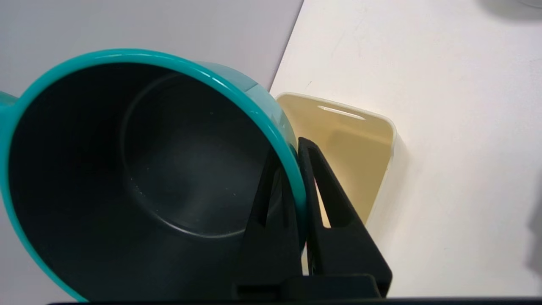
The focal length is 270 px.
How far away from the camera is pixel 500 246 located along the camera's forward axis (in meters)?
0.234

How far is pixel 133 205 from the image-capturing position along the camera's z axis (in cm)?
11.4

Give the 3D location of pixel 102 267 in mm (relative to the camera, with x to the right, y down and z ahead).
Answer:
(-59, 40, 95)

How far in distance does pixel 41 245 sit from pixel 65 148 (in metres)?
0.031

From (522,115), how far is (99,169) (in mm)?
318

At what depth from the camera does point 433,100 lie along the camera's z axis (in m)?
0.275

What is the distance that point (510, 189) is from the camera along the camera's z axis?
0.772 ft

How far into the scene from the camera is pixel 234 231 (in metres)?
0.119

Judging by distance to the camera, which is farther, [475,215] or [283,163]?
[475,215]

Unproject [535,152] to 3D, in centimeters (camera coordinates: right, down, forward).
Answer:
(22.4, -0.1, 22.9)

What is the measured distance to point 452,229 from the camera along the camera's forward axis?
25.3cm

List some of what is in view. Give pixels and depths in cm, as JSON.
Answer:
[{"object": "teal saucepan", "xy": [140, 169], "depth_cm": 11.6}, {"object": "cream-white box", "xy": [360, 148], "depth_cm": 30.8}]

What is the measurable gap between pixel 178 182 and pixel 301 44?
1.020 feet

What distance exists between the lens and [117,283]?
0.094 metres

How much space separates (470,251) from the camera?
244mm

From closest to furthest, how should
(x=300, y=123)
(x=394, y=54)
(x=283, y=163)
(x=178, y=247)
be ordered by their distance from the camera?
(x=283, y=163), (x=178, y=247), (x=394, y=54), (x=300, y=123)

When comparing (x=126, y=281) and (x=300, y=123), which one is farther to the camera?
(x=300, y=123)

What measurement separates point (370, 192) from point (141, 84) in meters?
0.262
